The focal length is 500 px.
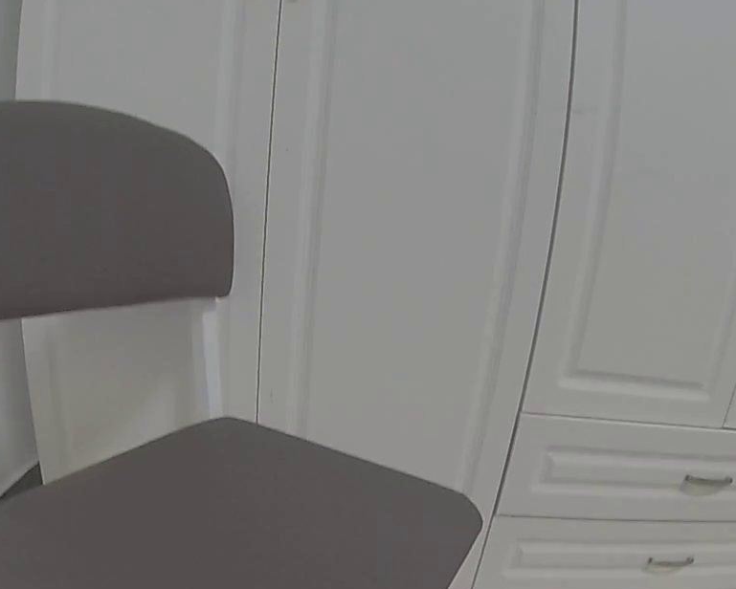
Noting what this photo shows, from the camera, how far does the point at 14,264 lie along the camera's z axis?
374 mm

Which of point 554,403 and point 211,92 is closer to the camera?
point 211,92

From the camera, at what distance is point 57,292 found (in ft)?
1.36

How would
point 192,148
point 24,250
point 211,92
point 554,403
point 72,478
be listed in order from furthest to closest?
point 554,403 > point 211,92 > point 192,148 > point 72,478 > point 24,250

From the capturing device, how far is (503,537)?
2.542 ft

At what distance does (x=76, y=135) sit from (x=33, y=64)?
0.34 meters

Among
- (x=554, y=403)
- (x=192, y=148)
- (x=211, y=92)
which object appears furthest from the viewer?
(x=554, y=403)

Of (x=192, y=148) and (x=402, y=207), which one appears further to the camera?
(x=402, y=207)

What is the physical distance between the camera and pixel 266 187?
66.9 centimetres

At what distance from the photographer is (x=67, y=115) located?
1.387 ft

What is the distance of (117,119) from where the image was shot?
47.6cm

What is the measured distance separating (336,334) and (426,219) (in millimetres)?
203

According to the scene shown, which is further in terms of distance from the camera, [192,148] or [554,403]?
[554,403]

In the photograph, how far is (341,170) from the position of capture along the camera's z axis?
67.2cm

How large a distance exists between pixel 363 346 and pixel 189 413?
28.3 centimetres

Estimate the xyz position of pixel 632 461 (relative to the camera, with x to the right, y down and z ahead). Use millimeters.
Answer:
(449, 262, 752)

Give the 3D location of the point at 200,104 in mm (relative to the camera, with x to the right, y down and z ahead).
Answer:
(-221, -265, 648)

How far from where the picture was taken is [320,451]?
0.55 metres

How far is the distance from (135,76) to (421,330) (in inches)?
21.28

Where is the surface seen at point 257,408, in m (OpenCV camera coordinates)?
(-0.165, 0.170, 0.720)

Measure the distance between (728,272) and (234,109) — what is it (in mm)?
781

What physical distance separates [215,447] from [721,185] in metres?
0.82

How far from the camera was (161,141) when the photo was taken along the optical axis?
52.6 cm
